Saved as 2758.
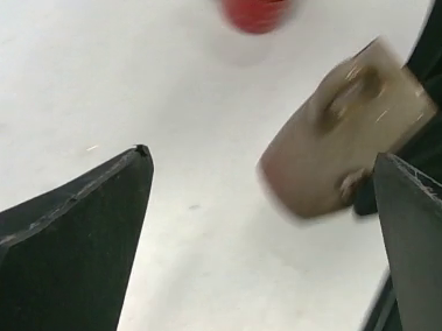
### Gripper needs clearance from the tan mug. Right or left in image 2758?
left

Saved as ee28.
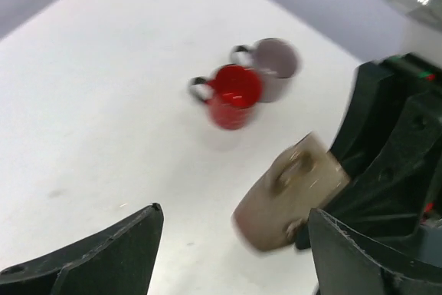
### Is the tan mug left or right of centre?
right

